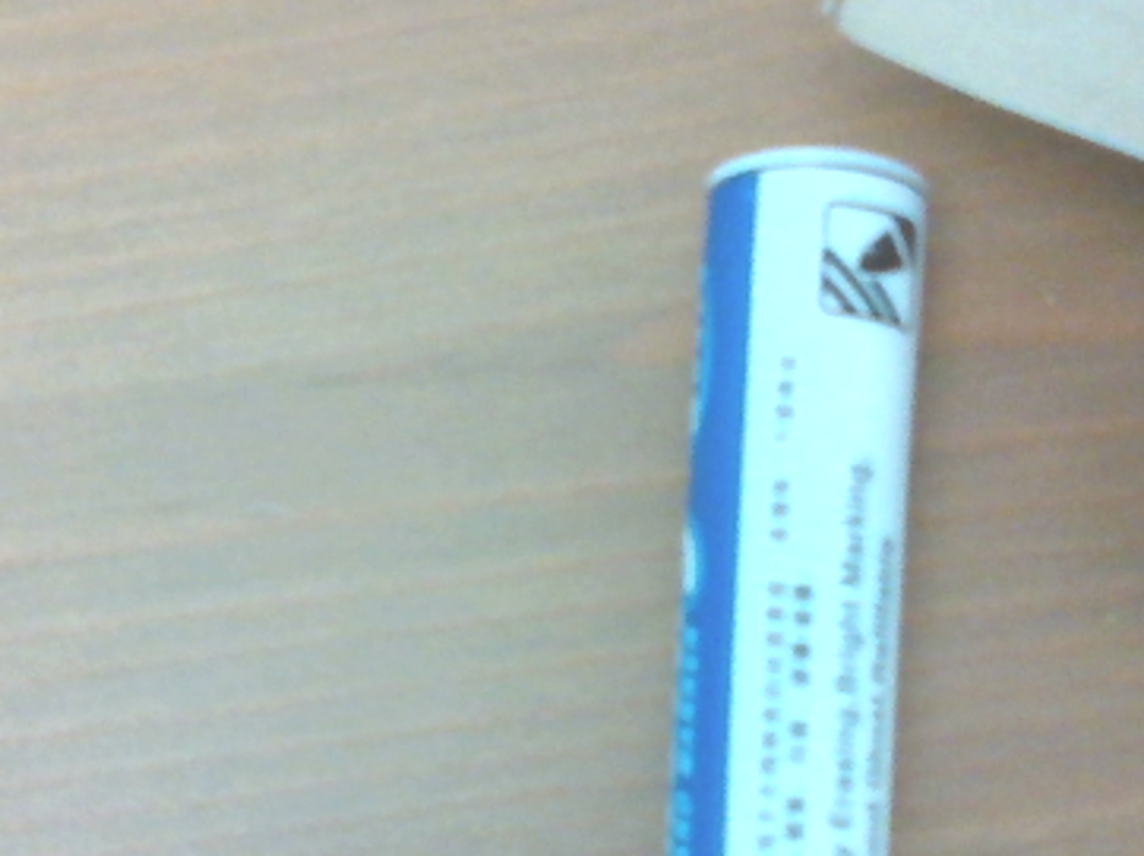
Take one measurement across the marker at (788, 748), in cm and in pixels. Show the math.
Actual size ≈ 1.5 cm
Opposite edges: (676, 743), (890, 754)
Size in the image = √((890 - 676)² + (754 - 743)²) = 214 px
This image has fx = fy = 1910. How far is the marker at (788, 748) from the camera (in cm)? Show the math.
Distance = focal length · actual size / size in the image = 1910 · 1.5 / 214 = 13.4 cm
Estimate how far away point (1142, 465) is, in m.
0.154
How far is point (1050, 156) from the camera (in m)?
0.157
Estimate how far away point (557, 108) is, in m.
0.158
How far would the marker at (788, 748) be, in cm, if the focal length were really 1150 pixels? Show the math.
Distance = focal length · actual size / size in the image = 1150 · 1.5 / 214 = 8.1 cm
